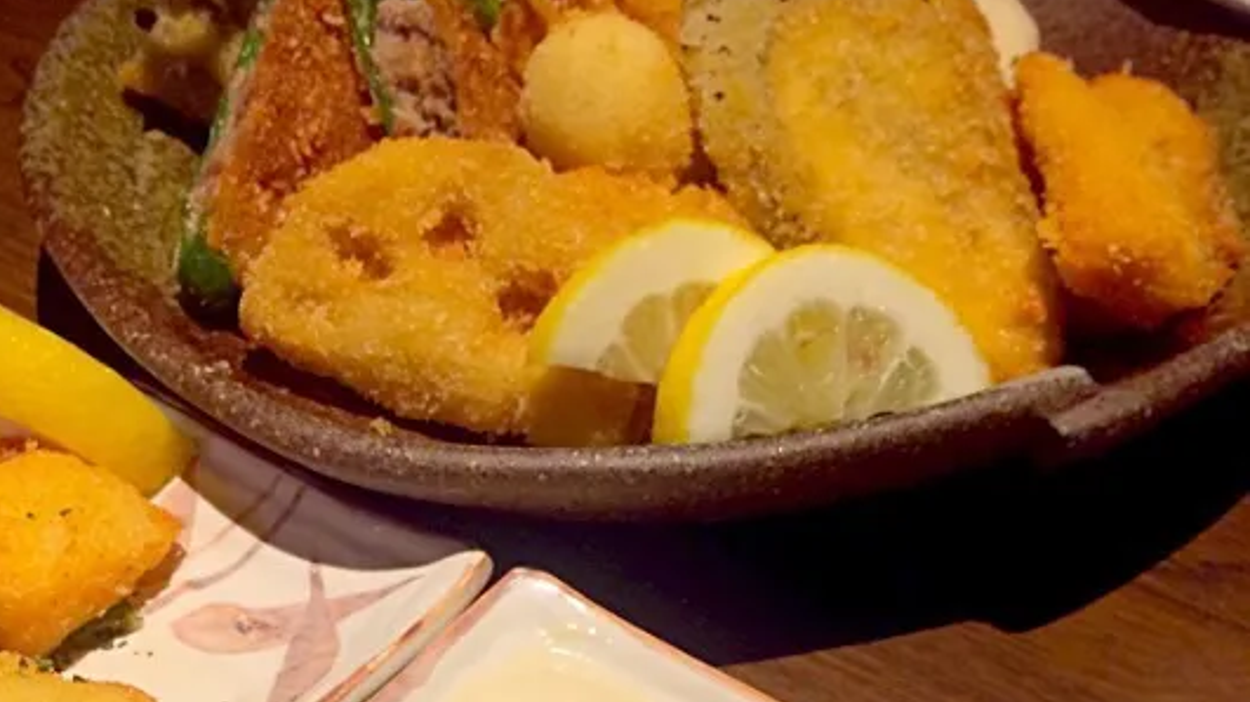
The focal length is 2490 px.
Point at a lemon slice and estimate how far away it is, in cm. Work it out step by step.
Location: (813, 349)
Opposite edges: (662, 378), (961, 323)
Size in pixels = sqrt((961 - 662)^2 + (378 - 323)^2) = 304 px
Actual size ≈ 4.8 cm
Distance from the camera = focal length * actual size / size in pixels = 2490 * 4.8 / 304 = 39.3 cm
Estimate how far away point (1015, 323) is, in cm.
42.8
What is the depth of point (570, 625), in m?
0.384
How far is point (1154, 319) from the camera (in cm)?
42.6
